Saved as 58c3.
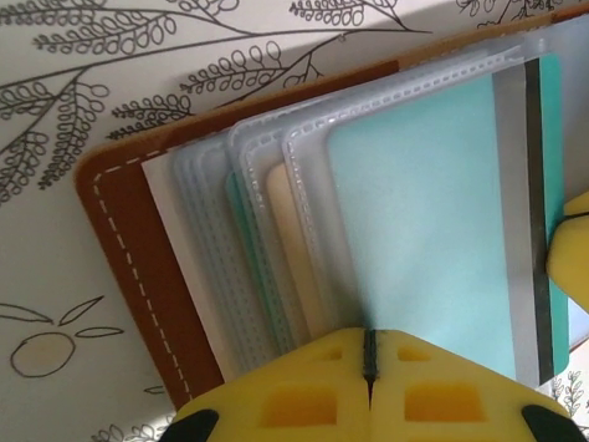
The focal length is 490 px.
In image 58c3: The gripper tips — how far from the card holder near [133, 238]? 4.8 centimeters
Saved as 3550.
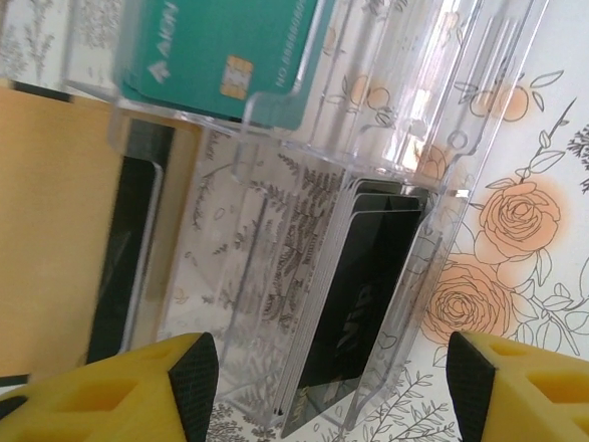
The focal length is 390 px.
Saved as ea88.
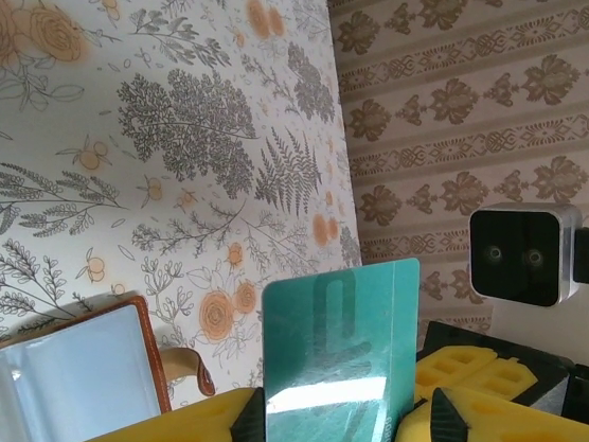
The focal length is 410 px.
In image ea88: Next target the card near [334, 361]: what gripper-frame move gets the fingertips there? left by 0.4 centimeters / up by 0.4 centimeters / forward by 1.0 centimeters
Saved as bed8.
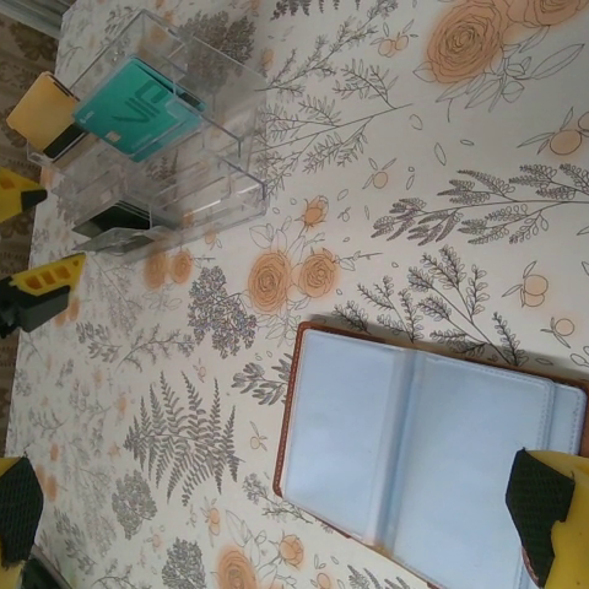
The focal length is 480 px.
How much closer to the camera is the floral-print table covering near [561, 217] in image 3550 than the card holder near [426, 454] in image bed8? 7.5 centimeters
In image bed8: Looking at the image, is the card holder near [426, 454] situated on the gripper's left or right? right
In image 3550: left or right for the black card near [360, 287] right
